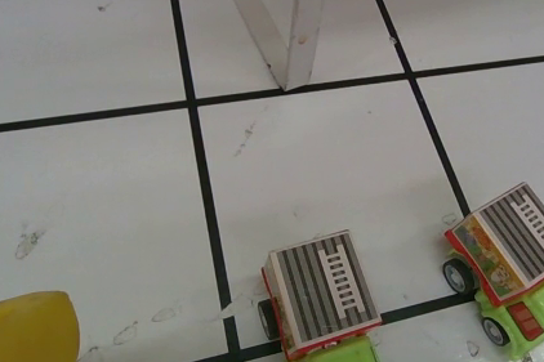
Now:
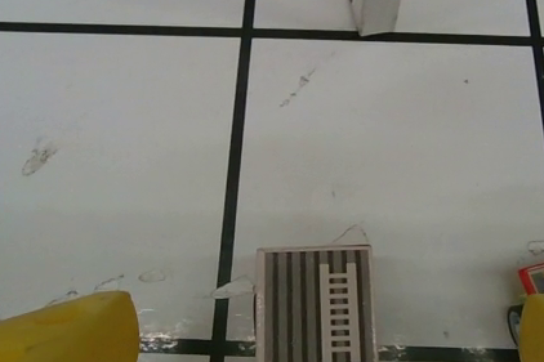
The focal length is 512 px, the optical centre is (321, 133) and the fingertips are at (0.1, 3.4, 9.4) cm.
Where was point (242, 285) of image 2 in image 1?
[242, 302]
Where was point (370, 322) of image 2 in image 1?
[364, 282]
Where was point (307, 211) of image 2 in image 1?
[278, 232]
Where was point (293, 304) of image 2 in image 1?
[307, 283]
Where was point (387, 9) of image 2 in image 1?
[305, 67]
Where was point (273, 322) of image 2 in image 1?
[296, 300]
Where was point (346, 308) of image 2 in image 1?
[345, 277]
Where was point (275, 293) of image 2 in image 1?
[291, 279]
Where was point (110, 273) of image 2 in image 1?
[124, 323]
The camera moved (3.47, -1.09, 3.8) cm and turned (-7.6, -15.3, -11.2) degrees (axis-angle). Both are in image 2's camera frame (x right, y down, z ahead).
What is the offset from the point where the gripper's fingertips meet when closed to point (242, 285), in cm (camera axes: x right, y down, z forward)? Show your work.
Same point in image 1: (242, 302)
Lens distortion: small
Without the rotation = (242, 302) rotated by (7.6, 15.3, 11.2) degrees = (356, 223)
Shift in x = 356 − 242 = 114 px
Pixels from centre = 356 − 321 = 35 px
Depth = (focal length × move right − pixels from centre × move ahead) ÷ shift = (512 × 3.47 − 35 × 3.8) ÷ 114 = (1776.64 − 133) ÷ 114 = 1643.64 ÷ 114 = 14.4 cm
Right of the camera = (x − centre x) × depth ÷ focal length = (242 − 321) × 14.4 ÷ 512 = -2.2 cm
Down from the camera = (y − centre y) × depth ÷ focal length = (285 − 133) × 14.4 ÷ 512 = 4.3 cm
From the fingertips = (right, down, depth) − fingertips = (-2.2, 4.3, 14.4) − (0.1, 3.4, 9.4) = (-2.3, 0.9, 5.0) cm
Is that point where the fingertips would close? no
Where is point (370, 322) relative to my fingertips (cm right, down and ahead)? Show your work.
Same point in image 1: (364, 282)
Lens distortion: small
Without the rotation = (364, 282) rotated by (7.6, 15.3, 11.2) degrees = (479, 236)
Shift in x = 479 − 370 = 109 px
Pixels from centre = 479 − 321 = 158 px
Depth = (focal length × move right − pixels from centre × move ahead) ÷ shift = (512 × 3.47 − 158 × 3.8) ÷ 109 = (1776.64 − 600.4) ÷ 109 = 1176.24 ÷ 109 = 10.8 cm
Right of the camera = (x − centre x) × depth ÷ focal length = (370 − 321) × 10.8 ÷ 512 = 1.0 cm
Down from the camera = (y − centre y) × depth ÷ focal length = (322 − 133) × 10.8 ÷ 512 = 4.0 cm
From the fingertips = (right, down, depth) − fingertips = (1.0, 4.0, 10.8) − (0.1, 3.4, 9.4) = (0.9, 0.6, 1.4) cm
Is that point where the fingertips would close? maybe
